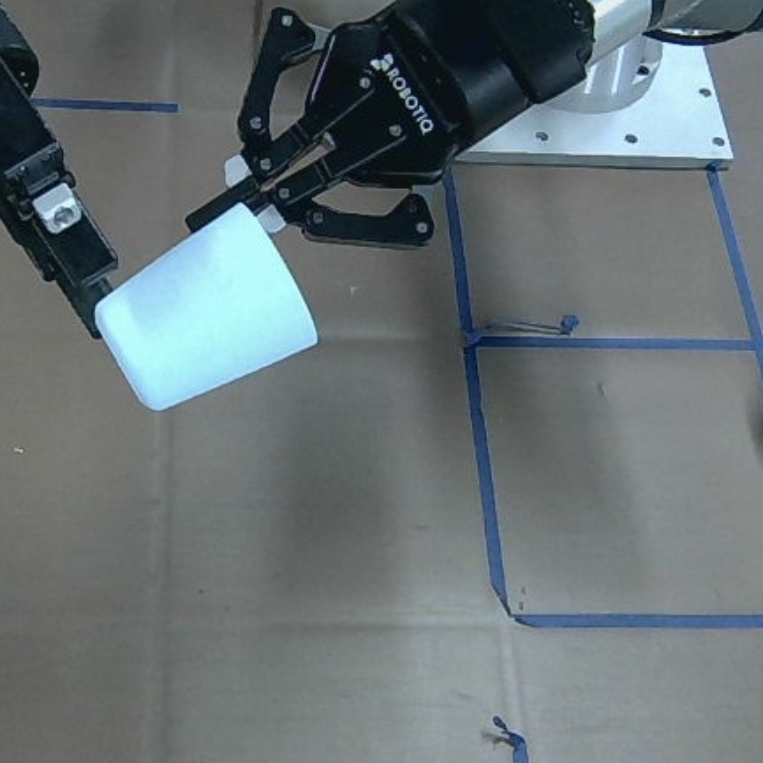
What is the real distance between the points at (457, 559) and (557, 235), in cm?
31.9
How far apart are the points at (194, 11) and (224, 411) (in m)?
0.43
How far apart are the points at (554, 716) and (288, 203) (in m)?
0.44
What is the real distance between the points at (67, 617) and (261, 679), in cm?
14.1
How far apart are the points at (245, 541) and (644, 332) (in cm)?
37.4
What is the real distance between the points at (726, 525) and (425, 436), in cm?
23.1
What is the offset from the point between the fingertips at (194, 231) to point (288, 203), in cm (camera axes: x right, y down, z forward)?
4.3, -1.1, -1.1
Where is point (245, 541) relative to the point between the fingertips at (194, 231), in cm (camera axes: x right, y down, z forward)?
2.0, 17.1, 31.4
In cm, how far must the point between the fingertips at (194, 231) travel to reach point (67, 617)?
37.1
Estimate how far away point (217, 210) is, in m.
0.56
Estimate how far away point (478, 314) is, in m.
0.99
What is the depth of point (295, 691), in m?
0.83
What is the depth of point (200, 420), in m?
0.94
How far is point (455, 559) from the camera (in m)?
0.89
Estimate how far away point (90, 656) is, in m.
0.83
